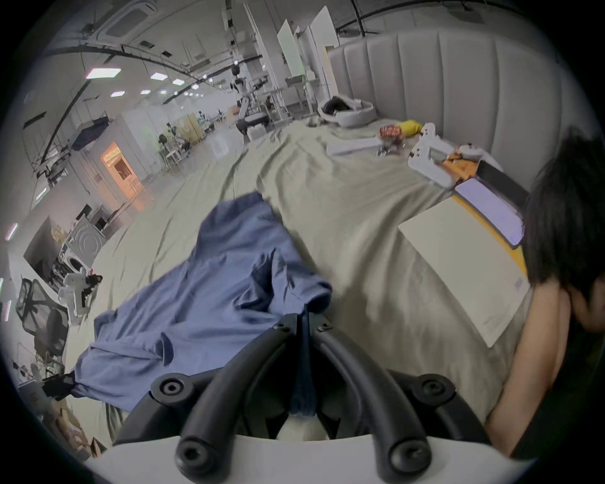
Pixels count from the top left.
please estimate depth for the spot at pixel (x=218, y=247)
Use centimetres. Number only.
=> 29.0
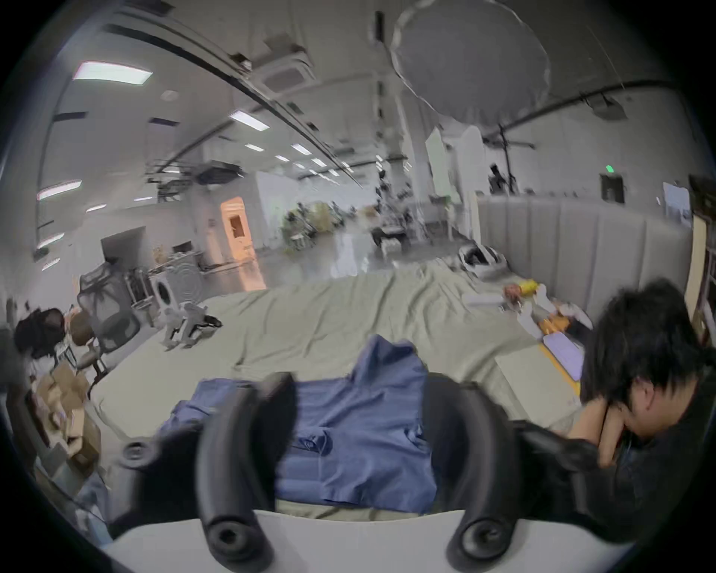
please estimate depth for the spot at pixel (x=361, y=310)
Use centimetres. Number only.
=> 78.5
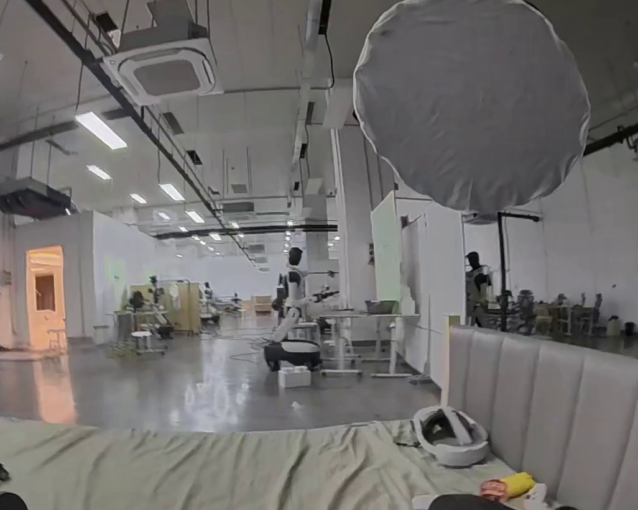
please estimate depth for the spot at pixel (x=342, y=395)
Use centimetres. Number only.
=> 325.4
